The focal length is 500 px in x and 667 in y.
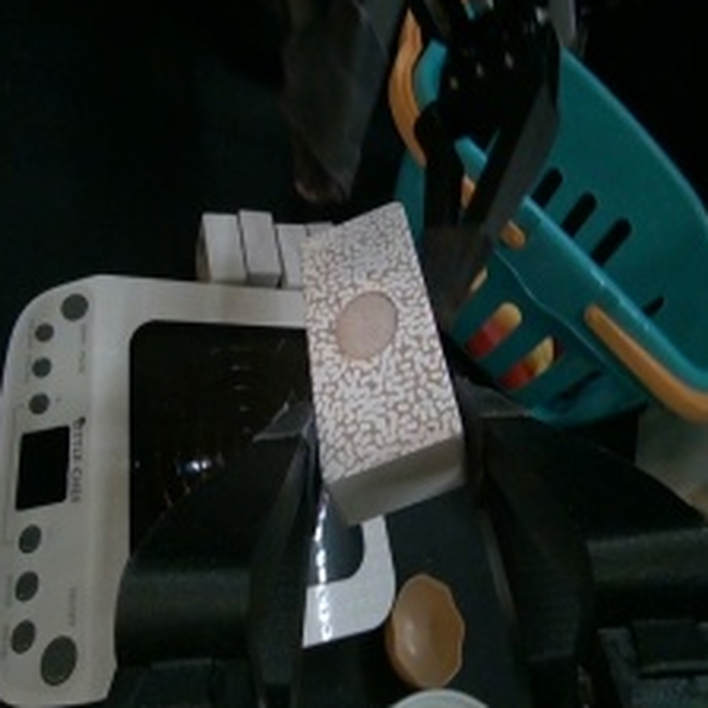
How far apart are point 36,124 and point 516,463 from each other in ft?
1.092

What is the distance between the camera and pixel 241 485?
0.093 m

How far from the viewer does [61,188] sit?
0.296m

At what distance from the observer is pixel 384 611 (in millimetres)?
243

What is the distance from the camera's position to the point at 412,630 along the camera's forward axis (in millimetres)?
255

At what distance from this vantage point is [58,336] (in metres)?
0.228

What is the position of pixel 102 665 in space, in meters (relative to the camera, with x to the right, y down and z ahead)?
(-0.093, 0.087, 0.187)

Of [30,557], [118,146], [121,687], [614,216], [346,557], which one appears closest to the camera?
[121,687]

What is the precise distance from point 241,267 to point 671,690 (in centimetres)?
25.4

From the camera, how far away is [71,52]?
0.345 metres

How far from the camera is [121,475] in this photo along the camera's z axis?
21.4 cm

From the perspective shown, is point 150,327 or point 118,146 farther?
point 118,146

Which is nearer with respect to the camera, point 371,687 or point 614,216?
point 371,687

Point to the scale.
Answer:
[137, 485]

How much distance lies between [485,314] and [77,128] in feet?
0.922

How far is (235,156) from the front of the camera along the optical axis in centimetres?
37.0

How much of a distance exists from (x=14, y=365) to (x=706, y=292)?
434 mm

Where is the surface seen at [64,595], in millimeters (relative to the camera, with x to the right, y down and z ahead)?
(-110, 69, 191)
